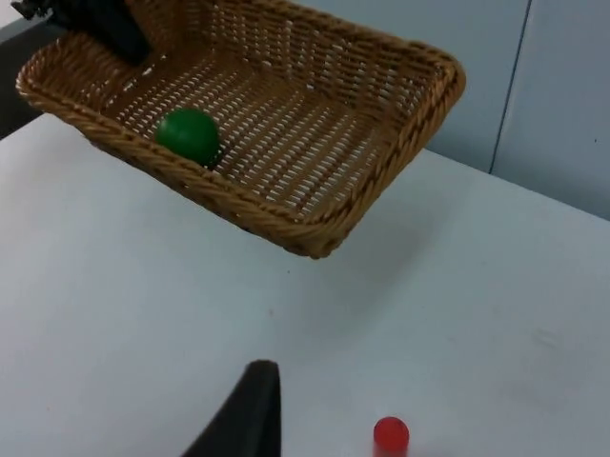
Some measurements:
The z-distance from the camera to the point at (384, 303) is 0.63 m.
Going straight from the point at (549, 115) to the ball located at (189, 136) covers 0.47 m.
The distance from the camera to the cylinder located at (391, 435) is 0.47 m.
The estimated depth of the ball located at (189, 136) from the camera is 0.43 m.
